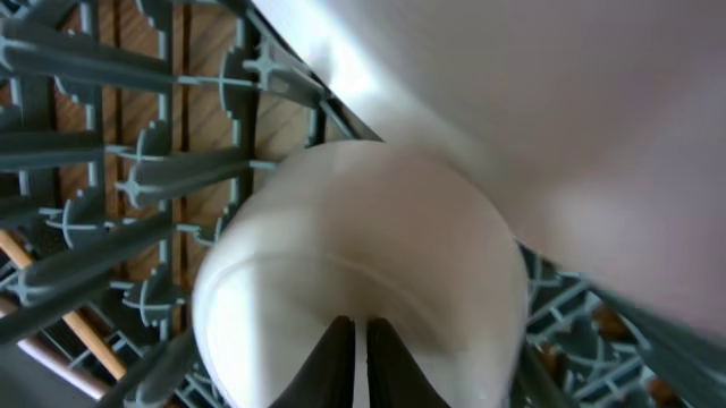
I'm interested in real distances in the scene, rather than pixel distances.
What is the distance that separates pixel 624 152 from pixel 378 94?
4.53 inches

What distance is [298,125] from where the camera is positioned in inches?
7.43

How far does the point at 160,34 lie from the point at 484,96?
0.152 m

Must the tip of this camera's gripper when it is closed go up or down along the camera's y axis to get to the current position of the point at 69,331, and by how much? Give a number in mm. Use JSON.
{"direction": "down", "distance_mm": 35}

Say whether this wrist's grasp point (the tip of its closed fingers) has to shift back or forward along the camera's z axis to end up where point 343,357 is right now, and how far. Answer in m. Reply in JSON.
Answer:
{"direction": "back", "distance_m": 0.022}

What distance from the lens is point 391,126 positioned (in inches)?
6.16

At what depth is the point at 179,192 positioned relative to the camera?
4.83 inches

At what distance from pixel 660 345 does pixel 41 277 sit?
0.263 m

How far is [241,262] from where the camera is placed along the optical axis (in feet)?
0.344

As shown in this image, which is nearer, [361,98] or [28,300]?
[28,300]

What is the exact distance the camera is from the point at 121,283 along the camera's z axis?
200mm

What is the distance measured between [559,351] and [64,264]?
21.8 cm

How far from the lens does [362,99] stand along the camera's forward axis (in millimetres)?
155

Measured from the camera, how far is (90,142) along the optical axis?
7.06 inches

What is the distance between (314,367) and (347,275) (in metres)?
0.036

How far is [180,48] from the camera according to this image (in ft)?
0.599

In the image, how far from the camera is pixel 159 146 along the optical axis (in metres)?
0.175

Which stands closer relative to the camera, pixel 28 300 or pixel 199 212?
pixel 28 300

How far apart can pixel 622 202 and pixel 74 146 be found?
254 mm

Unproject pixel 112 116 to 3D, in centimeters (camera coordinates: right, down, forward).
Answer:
(-13.1, -4.6, 19.4)

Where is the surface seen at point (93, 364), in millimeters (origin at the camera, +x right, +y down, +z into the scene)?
(-143, 87, 196)

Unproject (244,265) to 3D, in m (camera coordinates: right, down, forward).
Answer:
(-0.033, 0.018, 0.104)

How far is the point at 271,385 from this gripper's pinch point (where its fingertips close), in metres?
0.033

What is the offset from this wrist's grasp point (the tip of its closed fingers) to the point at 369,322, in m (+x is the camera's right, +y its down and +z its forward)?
(0.003, -0.005, -0.004)

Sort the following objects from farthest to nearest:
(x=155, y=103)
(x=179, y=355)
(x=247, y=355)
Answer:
(x=155, y=103)
(x=179, y=355)
(x=247, y=355)

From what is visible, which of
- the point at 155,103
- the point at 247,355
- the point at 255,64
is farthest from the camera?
the point at 155,103
